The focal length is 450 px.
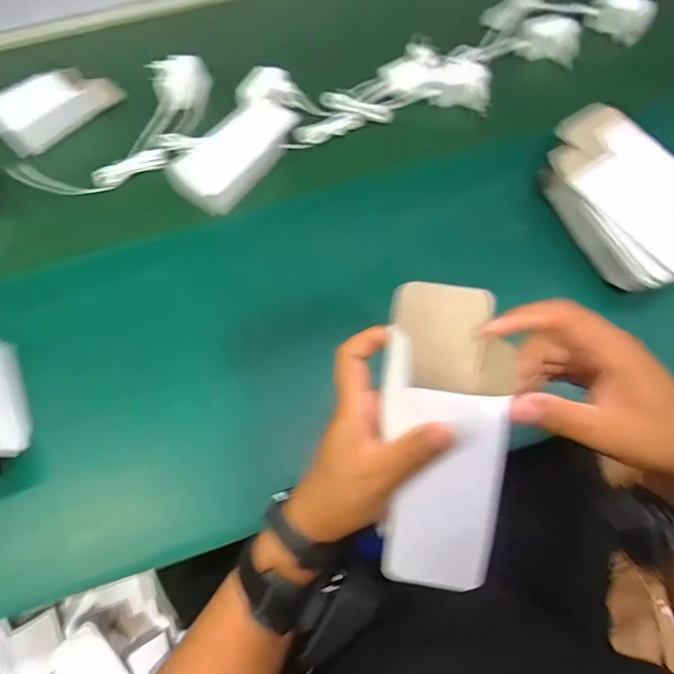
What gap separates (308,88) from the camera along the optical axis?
0.648 m

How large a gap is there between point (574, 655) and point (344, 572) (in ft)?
0.570

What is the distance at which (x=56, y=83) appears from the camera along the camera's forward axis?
0.577 m

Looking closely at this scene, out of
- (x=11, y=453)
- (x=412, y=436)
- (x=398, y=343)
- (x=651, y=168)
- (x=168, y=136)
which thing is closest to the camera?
(x=412, y=436)

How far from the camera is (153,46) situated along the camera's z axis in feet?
2.137

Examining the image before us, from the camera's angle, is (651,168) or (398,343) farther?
(651,168)

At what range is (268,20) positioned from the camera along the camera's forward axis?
62.6cm

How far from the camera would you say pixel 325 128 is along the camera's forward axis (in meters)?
0.560

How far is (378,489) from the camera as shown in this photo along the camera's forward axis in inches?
10.85

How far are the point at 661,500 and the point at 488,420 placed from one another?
155mm

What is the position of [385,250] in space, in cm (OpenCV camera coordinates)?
(7.1, -12.5, 64.9)

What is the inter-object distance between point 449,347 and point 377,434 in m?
0.076

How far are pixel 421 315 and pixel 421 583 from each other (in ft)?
0.599

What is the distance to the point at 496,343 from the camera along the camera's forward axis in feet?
0.975

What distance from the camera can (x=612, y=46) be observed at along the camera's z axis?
0.656 metres

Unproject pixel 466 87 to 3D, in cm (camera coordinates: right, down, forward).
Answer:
(16.5, -31.7, 56.8)

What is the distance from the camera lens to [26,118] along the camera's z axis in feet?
1.796

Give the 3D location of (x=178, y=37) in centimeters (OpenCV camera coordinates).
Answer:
(-23.1, -43.7, 64.8)

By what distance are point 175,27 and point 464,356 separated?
0.657 metres

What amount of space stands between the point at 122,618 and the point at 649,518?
83.7 centimetres

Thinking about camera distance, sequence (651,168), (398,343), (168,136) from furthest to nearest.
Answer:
(168,136) > (651,168) > (398,343)

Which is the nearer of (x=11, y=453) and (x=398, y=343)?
(x=398, y=343)
